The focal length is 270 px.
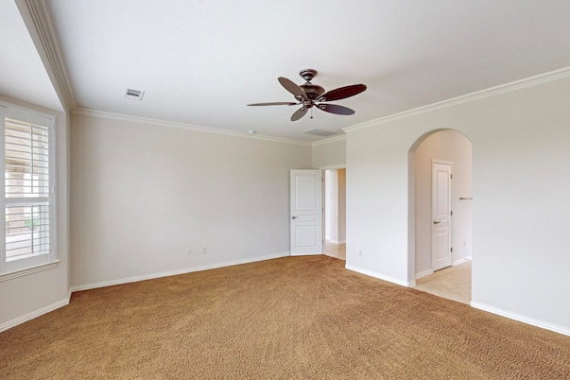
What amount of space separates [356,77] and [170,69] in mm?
1936

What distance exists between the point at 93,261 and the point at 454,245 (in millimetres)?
6432

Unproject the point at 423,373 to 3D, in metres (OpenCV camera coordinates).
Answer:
(1.10, 1.47, 2.14)

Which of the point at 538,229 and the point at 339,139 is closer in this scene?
the point at 538,229

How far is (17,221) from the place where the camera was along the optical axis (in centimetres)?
288

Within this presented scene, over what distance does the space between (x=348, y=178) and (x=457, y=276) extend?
8.22 ft

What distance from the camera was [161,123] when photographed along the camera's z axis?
15.0ft

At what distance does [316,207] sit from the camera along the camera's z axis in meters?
6.29

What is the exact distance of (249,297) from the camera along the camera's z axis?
3.70m

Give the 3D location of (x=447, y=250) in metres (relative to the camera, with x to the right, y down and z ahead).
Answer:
(3.14, 1.17, 5.23)

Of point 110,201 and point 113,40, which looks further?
point 110,201

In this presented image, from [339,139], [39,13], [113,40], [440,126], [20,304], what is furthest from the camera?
[339,139]

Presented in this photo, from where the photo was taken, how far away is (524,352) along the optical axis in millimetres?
2457

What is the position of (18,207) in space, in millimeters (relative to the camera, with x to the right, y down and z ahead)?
(-2966, 196, 2896)

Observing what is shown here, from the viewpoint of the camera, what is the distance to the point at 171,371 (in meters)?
2.14

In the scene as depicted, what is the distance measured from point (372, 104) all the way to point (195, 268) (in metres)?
4.08

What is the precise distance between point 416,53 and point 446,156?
339 centimetres

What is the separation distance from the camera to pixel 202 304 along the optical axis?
135 inches

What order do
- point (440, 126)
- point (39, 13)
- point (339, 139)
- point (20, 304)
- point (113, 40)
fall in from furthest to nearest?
point (339, 139) → point (440, 126) → point (20, 304) → point (113, 40) → point (39, 13)

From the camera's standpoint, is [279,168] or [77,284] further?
[279,168]

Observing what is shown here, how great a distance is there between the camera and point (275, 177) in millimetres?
5969

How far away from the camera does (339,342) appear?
102 inches

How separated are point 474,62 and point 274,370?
3.32 metres
